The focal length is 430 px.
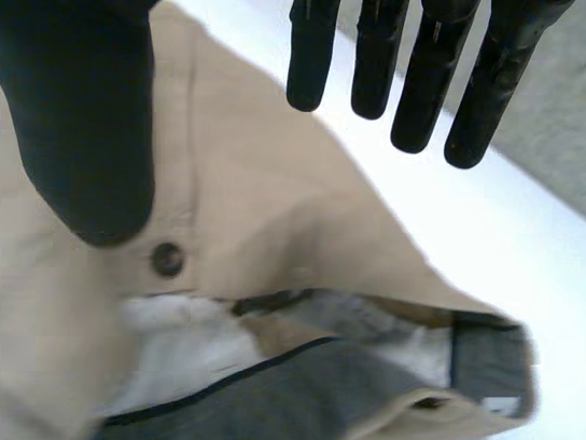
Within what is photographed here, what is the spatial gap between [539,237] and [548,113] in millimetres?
195

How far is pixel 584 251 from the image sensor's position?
1.666ft

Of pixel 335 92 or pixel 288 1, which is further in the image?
pixel 288 1

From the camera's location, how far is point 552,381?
365 mm

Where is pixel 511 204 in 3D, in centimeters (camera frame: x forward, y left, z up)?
(52.2, -27.4, 2.0)

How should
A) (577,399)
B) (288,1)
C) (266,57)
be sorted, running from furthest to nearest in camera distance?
(288,1), (266,57), (577,399)

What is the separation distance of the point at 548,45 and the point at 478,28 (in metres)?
0.101

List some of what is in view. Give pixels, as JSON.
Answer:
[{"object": "grey-lined waistband", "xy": [291, 389]}, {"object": "dark button", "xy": [166, 260]}]

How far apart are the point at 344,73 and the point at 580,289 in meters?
0.416

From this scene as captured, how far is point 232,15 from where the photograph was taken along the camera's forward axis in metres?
0.629

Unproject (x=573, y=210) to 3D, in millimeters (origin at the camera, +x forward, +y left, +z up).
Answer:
(574, -391, 13)

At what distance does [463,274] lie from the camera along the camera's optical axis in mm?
416

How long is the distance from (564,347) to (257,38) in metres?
0.532

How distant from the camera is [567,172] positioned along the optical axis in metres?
0.572

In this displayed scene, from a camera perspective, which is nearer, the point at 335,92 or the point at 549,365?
the point at 549,365

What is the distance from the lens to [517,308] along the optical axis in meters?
0.408

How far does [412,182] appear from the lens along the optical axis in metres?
0.476

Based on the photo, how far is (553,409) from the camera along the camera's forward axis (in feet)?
1.142
